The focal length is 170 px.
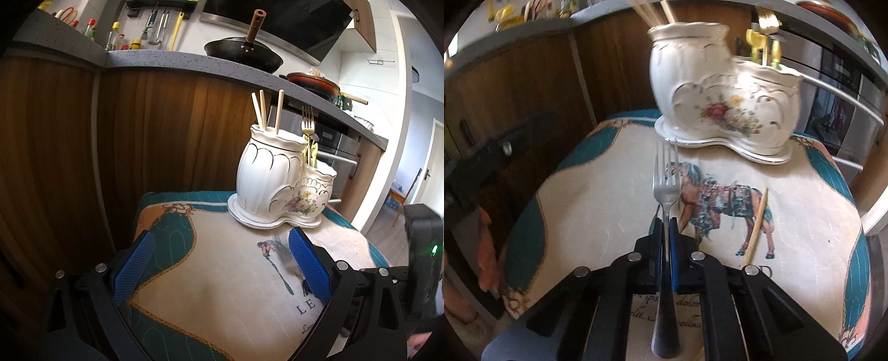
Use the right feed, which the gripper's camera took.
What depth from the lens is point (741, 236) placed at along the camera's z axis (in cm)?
13.0

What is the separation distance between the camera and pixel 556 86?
0.335m

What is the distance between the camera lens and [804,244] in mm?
110

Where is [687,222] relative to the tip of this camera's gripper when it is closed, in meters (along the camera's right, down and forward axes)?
(0.019, -0.001, 0.016)

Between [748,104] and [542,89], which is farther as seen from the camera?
[542,89]

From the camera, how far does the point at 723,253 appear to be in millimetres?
122

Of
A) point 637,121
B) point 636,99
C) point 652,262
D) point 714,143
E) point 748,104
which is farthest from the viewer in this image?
point 636,99

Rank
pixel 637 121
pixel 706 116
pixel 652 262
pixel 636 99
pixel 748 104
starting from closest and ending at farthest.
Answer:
pixel 652 262 < pixel 748 104 < pixel 706 116 < pixel 637 121 < pixel 636 99

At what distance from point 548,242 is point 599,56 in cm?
47.4

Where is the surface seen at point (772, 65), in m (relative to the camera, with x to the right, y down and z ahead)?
(0.130, -0.139, 0.137)

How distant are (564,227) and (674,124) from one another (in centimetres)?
16.7

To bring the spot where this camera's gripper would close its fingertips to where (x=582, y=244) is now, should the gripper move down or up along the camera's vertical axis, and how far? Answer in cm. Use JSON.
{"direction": "down", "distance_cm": 2.1}

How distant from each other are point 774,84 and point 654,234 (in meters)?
0.157

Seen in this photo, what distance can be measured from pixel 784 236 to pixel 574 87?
0.573 m

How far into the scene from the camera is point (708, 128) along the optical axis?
181 millimetres

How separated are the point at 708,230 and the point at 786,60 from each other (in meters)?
0.439

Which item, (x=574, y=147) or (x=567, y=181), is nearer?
(x=567, y=181)

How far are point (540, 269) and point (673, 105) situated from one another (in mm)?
214

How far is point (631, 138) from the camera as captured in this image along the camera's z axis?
0.796 feet

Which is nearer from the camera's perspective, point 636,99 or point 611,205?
point 611,205

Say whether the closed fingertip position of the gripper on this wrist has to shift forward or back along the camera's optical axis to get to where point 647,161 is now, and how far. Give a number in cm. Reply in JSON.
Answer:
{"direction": "forward", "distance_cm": 7.8}

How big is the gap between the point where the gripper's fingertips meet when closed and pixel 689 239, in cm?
3.6

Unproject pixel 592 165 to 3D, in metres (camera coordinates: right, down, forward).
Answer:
(-0.094, -0.021, 0.211)

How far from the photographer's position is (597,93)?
1.486 feet

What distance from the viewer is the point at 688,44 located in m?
0.116

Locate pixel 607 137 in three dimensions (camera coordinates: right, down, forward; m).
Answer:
(-0.087, -0.069, 0.249)

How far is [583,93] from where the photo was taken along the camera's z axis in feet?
1.459
